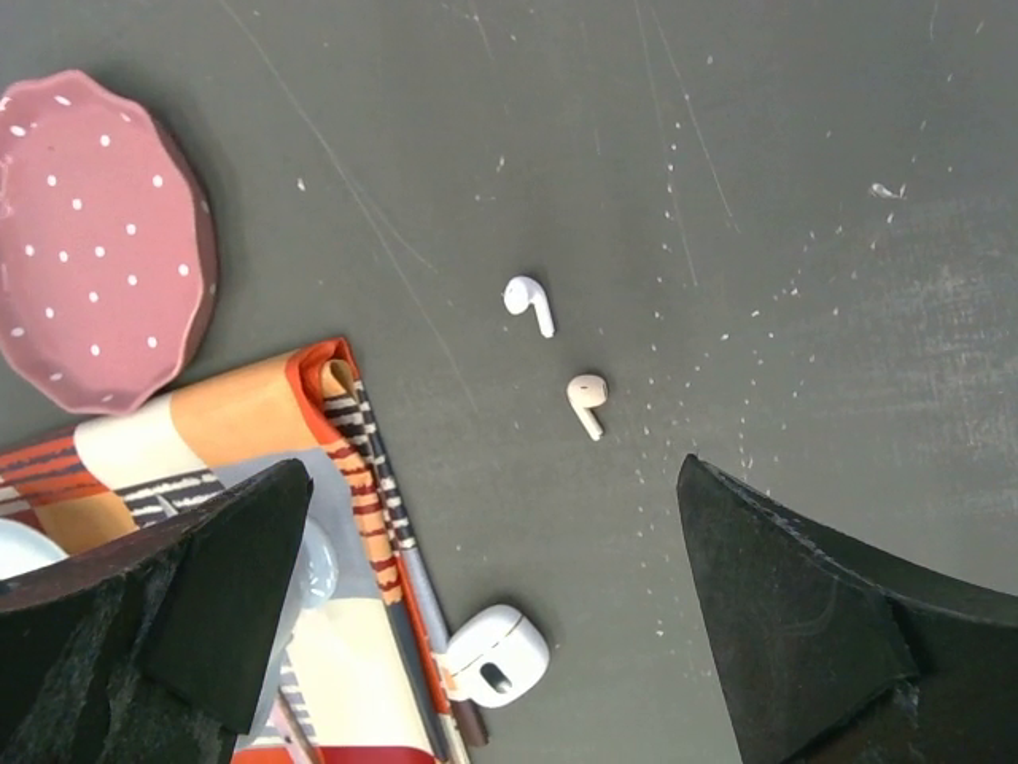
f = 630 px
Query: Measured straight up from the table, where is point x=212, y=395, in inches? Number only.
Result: 1.0
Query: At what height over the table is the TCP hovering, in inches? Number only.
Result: 6.1
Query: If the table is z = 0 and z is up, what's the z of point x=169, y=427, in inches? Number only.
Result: 1.0
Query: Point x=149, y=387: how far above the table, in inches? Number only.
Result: 0.6
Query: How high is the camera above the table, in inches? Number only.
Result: 11.3
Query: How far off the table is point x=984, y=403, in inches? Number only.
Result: 0.0
